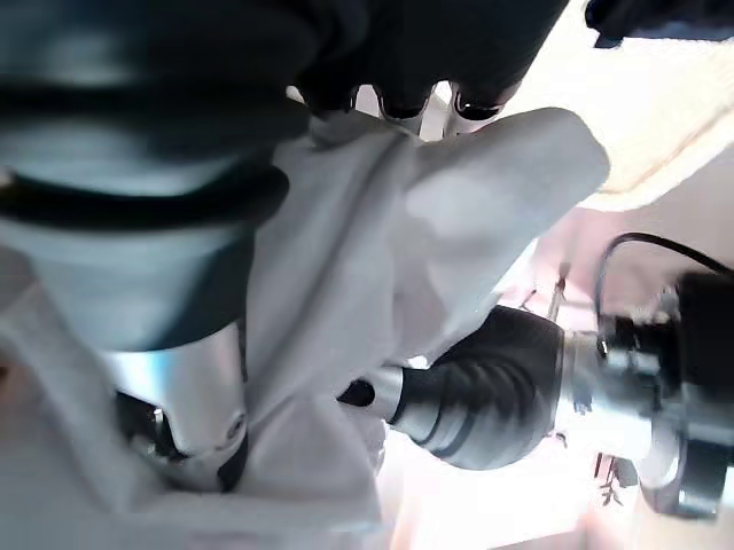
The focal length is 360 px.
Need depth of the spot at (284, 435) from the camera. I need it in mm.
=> 90 millimetres
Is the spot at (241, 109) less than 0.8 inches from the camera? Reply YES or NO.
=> NO
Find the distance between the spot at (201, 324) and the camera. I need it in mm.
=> 66 millimetres
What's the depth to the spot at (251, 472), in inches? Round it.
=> 3 inches
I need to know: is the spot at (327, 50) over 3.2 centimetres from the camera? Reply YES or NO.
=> YES
